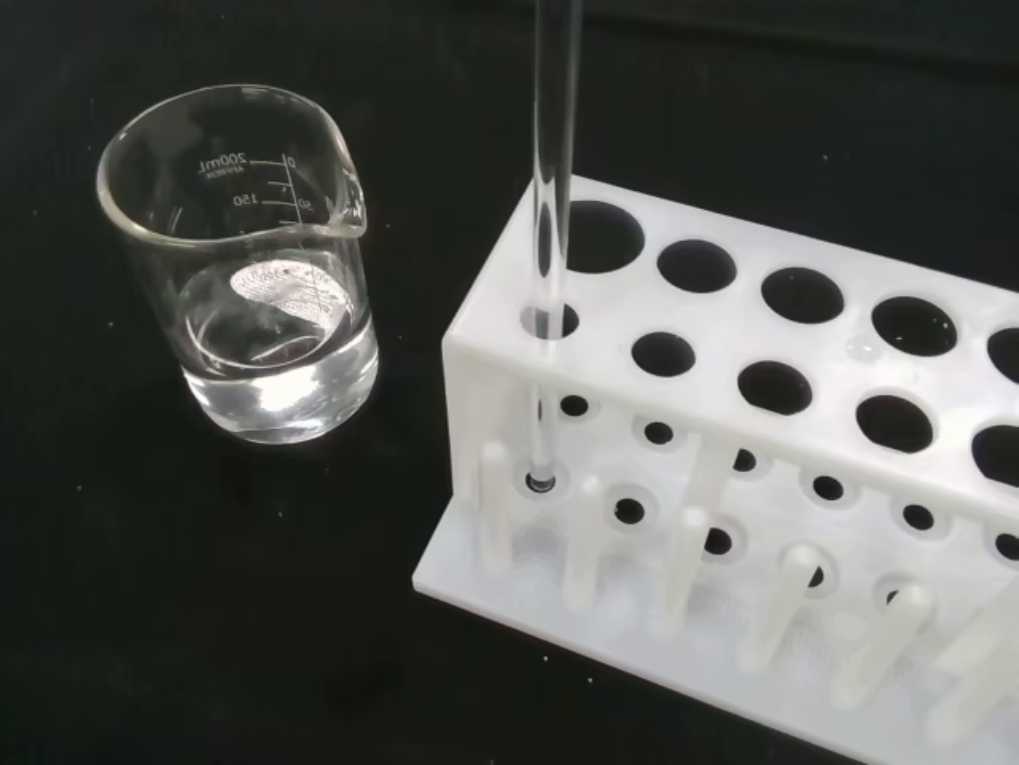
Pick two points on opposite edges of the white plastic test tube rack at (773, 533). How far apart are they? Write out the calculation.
Real size ≈ 13.2 cm
Edges: (693, 695), (813, 241)
Apparent size = √((813 − 693)² + (695 − 241)²) = 470 px
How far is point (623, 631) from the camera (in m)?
0.287
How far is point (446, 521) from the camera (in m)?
0.308
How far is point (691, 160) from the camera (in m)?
0.415
